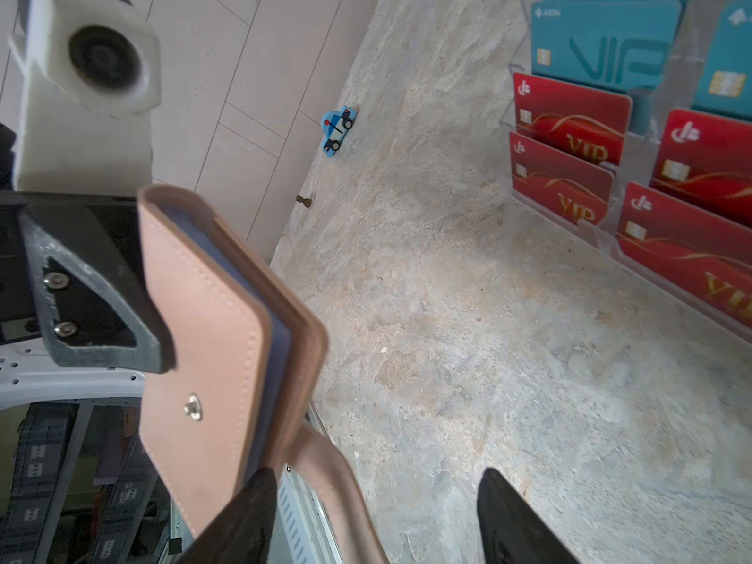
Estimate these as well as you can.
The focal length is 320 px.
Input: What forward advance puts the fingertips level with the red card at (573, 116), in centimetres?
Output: About 15.6 centimetres
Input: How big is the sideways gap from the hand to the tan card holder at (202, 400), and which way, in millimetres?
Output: Left 51 millimetres
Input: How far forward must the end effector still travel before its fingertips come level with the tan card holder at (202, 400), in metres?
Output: About 0.014 metres
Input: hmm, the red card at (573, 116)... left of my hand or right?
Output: Right
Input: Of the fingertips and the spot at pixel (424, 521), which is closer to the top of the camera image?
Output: The fingertips
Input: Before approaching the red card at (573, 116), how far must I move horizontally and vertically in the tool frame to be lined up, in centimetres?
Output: Right 12.5 centimetres, up 9.6 centimetres
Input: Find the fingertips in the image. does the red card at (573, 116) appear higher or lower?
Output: Higher
